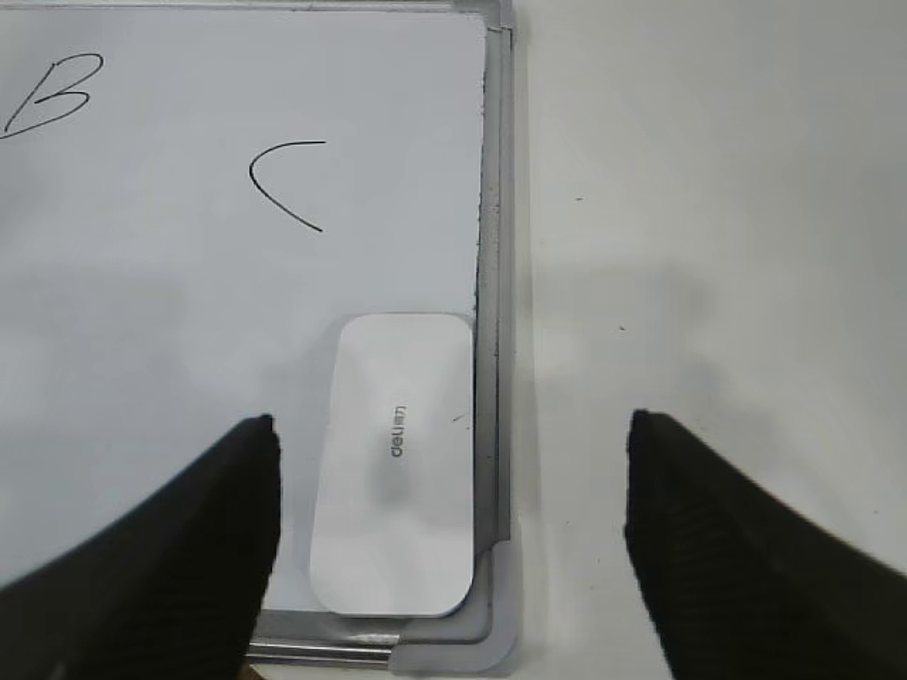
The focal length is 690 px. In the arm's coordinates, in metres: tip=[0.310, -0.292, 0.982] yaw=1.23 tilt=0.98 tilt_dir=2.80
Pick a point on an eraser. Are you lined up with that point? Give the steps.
Eraser: at (398, 459)
Spot straight below the gripper: (444, 604)
Offset right in the picture ≈ -0.017 m
Offset up in the picture ≈ 0.053 m
Picture right, in the arm's axes = (cos(yaw), sin(yaw)) = (cos(1.23), sin(1.23)) = (0.334, 0.942)
Picture up, in the arm's axes = (-sin(yaw), cos(yaw)) = (-0.942, 0.334)
Move = offset right · picture right + offset up · picture up = -0.017 · (0.334, 0.942) + 0.053 · (-0.942, 0.334) = (-0.056, 0.002) m
Target = tip + move = (0.310, -0.292) + (-0.056, 0.002) = (0.254, -0.290) m
Length of the move = √((-0.056)² + 0.002²) = 0.056 m
Lined up (within 0.02 m)? 0.056 ≥ 0.02, so no
